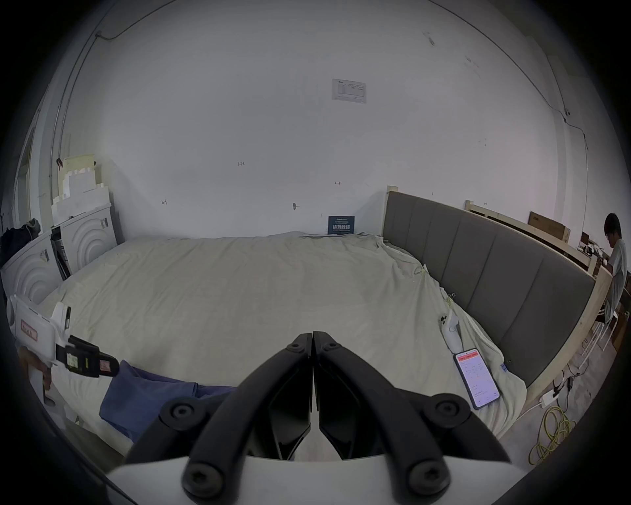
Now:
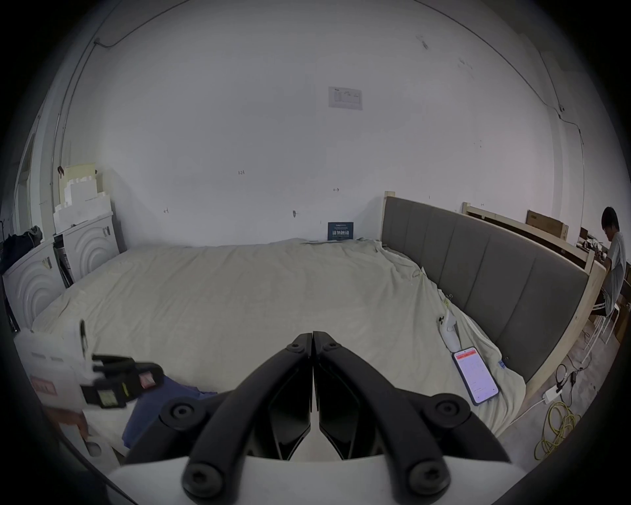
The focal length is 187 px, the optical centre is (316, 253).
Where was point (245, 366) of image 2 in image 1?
[238, 363]
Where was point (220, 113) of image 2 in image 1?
[221, 104]
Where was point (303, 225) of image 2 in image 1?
[303, 219]
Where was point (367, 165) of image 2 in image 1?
[370, 159]
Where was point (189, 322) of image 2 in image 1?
[184, 315]
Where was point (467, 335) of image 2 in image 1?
[470, 336]
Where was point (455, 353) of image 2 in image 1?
[457, 354]
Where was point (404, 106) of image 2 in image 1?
[409, 101]
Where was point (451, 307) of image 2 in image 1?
[453, 306]
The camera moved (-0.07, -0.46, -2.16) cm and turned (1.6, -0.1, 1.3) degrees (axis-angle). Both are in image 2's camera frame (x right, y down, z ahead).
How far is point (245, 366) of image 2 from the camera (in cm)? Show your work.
Match in image 1: (238, 363)
Lens distortion: too large to triangulate
Depth ≈ 36.2 cm
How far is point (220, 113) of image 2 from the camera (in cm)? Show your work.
Match in image 1: (221, 104)
Lens distortion: too large to triangulate
Depth ≈ 89.2 cm
